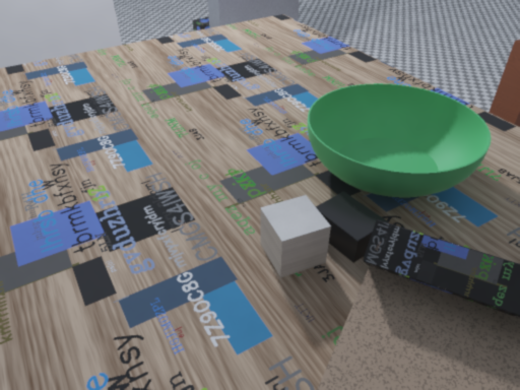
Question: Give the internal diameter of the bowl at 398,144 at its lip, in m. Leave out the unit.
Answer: 0.14

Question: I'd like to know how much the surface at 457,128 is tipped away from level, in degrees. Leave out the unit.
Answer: 65

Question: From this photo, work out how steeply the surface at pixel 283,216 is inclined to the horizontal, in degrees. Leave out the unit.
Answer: 0

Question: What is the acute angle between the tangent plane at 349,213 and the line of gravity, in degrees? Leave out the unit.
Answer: 90

